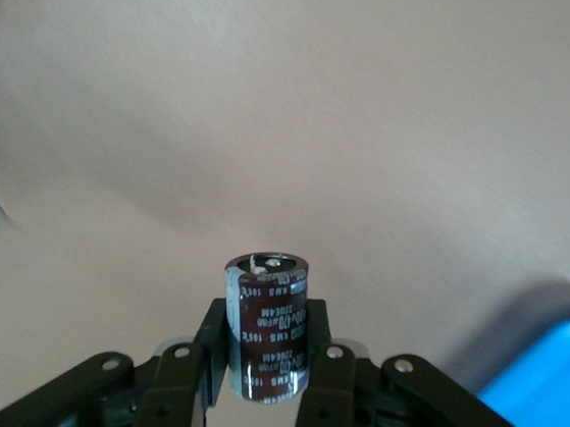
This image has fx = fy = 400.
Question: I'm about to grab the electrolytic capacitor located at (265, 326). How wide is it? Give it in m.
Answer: 0.027 m

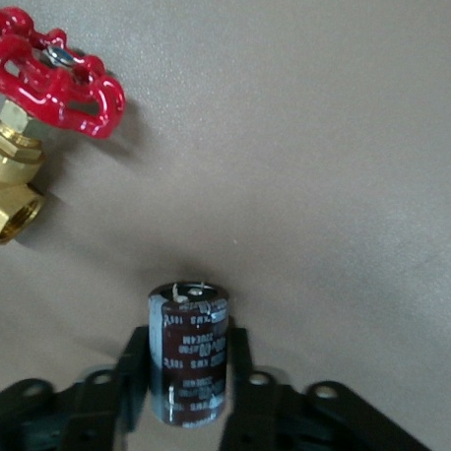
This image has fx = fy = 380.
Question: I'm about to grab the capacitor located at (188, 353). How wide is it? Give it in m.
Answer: 0.028 m

